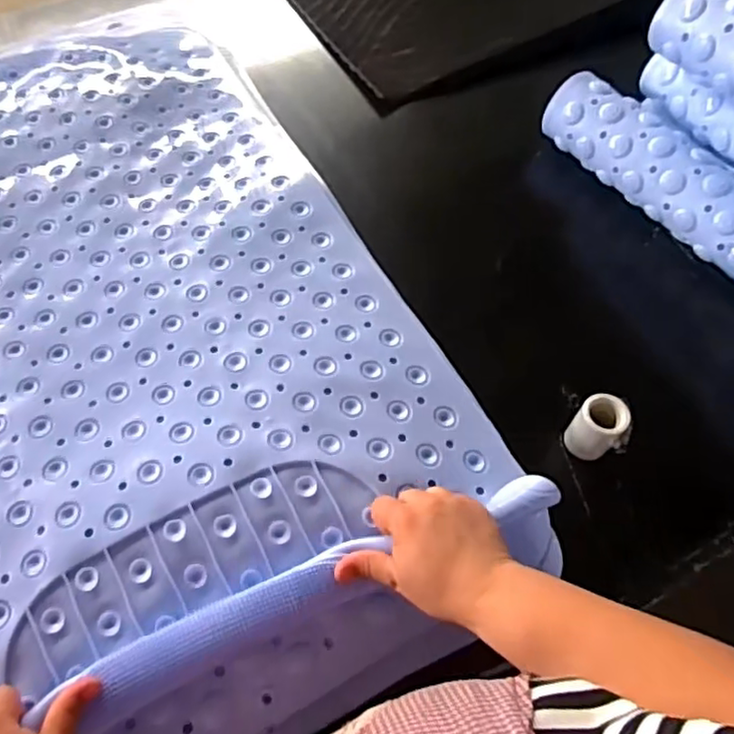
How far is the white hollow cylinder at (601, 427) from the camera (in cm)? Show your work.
Opposite edges: (564, 430), (631, 430)
Real span ≈ 6.6 cm
Apparent span = 631 - 564 = 67 px
Focal length ≈ 640 px
Depth = focal length × real span / apparent span = 640 × 6.6 / 67 = 63.0 cm
